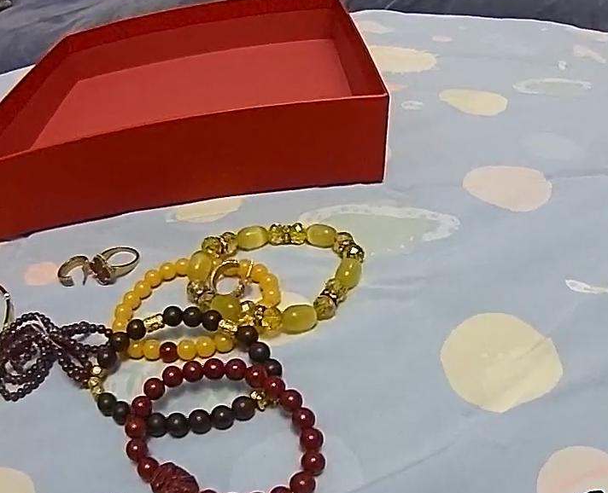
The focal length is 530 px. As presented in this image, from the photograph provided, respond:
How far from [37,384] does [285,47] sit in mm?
348

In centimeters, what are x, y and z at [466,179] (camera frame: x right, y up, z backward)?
(8.5, 3.8, -27.2)

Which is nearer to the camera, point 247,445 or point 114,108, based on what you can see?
point 247,445

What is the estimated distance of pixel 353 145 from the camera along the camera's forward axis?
0.833 feet

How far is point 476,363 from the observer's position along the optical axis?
18.3cm

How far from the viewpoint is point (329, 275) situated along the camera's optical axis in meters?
0.23

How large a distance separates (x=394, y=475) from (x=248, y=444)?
0.05 metres

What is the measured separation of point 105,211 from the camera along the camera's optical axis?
0.894ft

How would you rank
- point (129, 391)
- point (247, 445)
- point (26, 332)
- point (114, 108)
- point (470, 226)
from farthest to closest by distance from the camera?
point (114, 108) → point (470, 226) → point (26, 332) → point (129, 391) → point (247, 445)

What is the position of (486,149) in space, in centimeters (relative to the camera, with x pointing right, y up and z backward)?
(10.5, 6.0, -29.7)

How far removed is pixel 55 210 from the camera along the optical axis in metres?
0.27

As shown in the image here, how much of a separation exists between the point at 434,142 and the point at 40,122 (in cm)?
29.2

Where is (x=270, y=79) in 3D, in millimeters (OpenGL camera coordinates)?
(-27, 127, -387)

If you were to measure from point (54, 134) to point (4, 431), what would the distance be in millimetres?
256

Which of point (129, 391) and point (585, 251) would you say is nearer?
point (129, 391)

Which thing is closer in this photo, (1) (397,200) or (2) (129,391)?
(2) (129,391)

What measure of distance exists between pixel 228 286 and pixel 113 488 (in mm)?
98

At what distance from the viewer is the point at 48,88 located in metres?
0.39

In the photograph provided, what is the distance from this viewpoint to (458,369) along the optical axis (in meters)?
0.18

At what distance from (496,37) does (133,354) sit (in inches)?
17.25

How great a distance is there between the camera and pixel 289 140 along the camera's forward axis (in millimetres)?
251

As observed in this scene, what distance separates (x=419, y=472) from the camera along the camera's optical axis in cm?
15.2

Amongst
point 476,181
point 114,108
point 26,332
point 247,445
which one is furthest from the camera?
point 114,108
